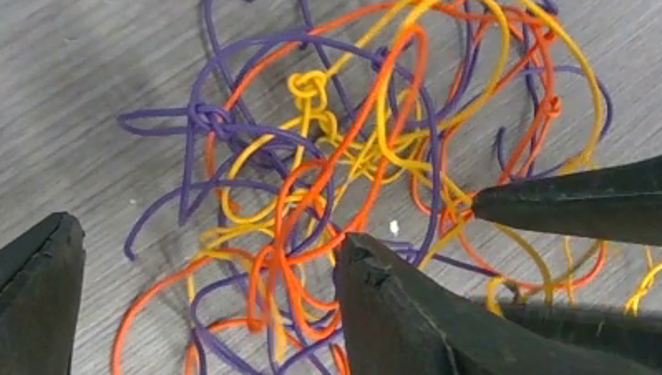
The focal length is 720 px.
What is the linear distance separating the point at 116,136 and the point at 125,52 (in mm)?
25

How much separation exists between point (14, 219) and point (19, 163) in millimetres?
16

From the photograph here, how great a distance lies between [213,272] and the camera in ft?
0.751

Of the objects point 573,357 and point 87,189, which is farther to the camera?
point 87,189

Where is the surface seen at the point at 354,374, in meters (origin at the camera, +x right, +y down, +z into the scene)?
(0.003, 0.032, 0.129)

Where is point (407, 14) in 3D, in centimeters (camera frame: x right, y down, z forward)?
(2.5, -5.9, 24.7)

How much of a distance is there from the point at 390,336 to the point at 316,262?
0.474ft

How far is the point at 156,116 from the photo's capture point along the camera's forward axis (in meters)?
0.210

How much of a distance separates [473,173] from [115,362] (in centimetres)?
14.5

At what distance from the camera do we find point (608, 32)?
0.298m

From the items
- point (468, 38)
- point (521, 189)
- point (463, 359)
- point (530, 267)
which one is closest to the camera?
point (463, 359)

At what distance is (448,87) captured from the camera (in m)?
0.263

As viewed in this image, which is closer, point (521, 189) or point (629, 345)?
point (629, 345)

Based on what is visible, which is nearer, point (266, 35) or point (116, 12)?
point (116, 12)

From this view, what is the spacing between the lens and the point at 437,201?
0.874 ft

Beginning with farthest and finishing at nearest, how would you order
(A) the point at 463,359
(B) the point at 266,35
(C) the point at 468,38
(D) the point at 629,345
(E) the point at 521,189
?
(C) the point at 468,38, (B) the point at 266,35, (E) the point at 521,189, (D) the point at 629,345, (A) the point at 463,359

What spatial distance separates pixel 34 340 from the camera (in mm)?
104

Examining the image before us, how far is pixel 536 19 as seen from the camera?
27.2cm

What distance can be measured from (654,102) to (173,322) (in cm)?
22.1

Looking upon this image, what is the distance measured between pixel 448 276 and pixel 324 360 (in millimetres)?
58

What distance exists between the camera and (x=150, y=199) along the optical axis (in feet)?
0.700

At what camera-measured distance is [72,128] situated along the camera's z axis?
197 mm

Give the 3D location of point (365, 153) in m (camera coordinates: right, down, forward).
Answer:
(0.011, -0.012, 0.243)
